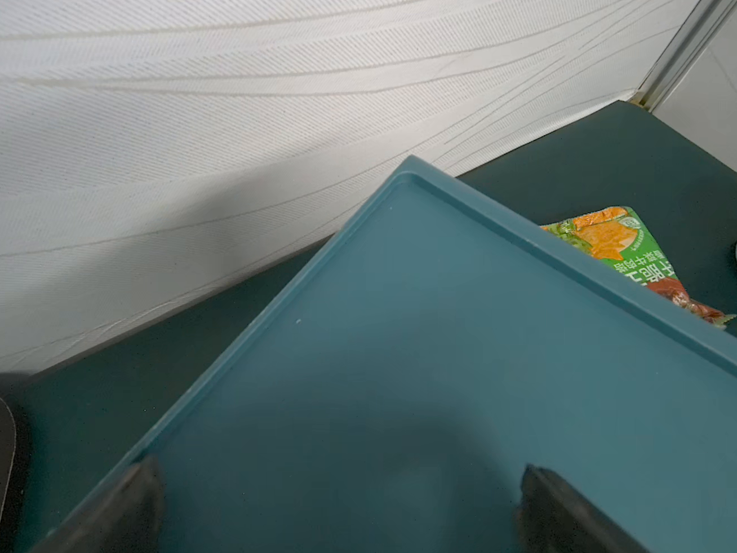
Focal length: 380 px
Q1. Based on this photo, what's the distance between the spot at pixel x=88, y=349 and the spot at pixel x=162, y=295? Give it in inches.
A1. 3.5 in

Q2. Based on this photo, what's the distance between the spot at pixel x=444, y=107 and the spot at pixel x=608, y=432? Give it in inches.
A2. 13.3 in

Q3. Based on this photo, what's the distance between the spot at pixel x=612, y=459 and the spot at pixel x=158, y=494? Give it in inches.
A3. 5.0 in

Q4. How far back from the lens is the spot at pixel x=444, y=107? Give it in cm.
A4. 38.8 cm

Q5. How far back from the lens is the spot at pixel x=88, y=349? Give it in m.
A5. 0.356 m

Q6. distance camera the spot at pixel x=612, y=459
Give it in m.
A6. 0.115 m

